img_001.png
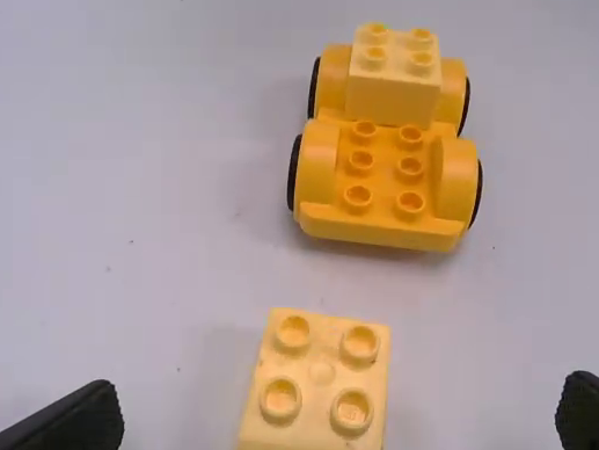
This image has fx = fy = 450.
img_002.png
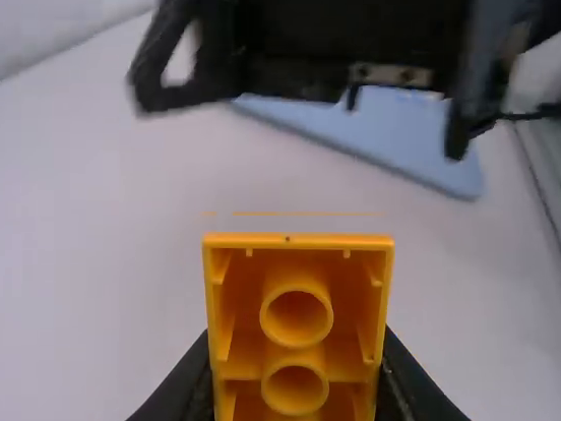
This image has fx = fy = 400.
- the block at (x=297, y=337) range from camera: 3 inches
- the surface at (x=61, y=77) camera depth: 19 inches
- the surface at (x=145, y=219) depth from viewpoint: 14 inches
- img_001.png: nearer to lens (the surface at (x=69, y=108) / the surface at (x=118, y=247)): The surface at (x=118, y=247)
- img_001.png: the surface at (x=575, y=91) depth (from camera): 9 inches
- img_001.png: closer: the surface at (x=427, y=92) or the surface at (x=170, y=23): The surface at (x=427, y=92)
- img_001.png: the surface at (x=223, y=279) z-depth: 6 inches
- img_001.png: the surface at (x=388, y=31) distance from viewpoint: 6 inches
